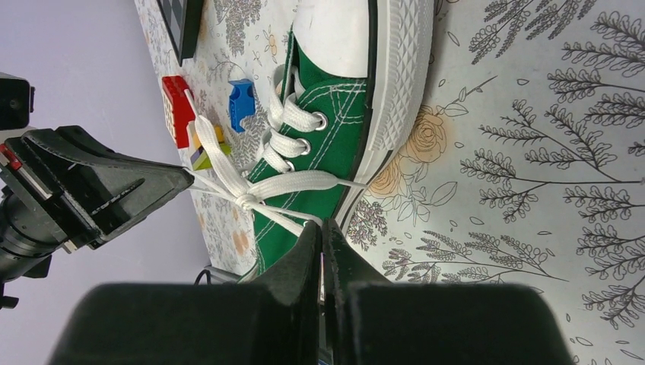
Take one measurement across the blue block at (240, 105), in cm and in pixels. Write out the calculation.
Actual size ~ 2.5 cm
Edges: (228, 106), (254, 104)
Size in pixels = sqrt((254 - 228)**2 + (106 - 104)**2) = 26 px
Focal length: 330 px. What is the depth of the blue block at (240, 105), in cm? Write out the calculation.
Distance = focal length * actual size / size in pixels = 330 * 2.5 / 26 = 31.7 cm
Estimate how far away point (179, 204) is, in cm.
79.5
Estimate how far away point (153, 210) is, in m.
0.273
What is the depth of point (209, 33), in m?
0.383
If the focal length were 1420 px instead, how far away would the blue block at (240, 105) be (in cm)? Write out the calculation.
Distance = focal length * actual size / size in pixels = 1420 * 2.5 / 26 = 136.5 cm
